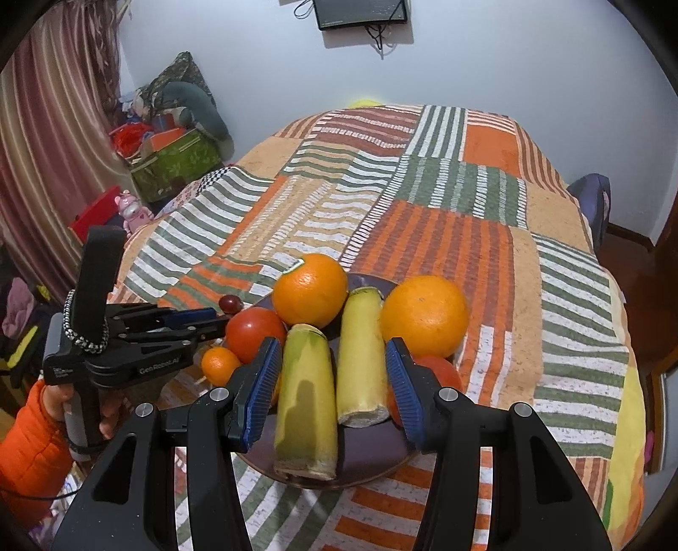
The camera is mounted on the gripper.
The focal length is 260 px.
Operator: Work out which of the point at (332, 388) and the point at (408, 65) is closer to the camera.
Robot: point at (332, 388)
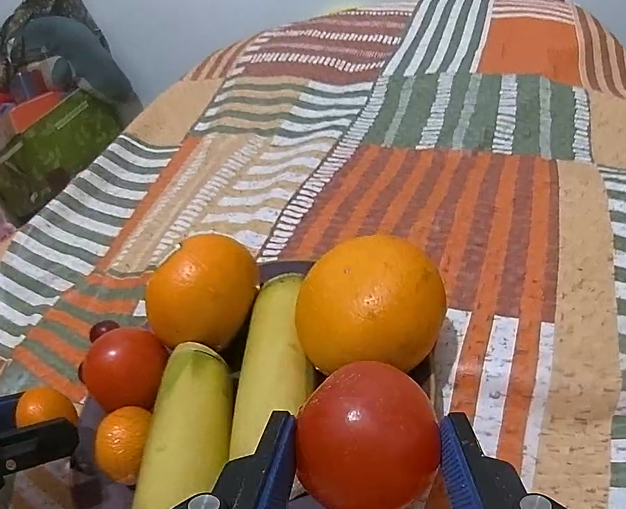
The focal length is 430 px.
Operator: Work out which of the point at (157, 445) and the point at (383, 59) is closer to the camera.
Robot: point at (157, 445)
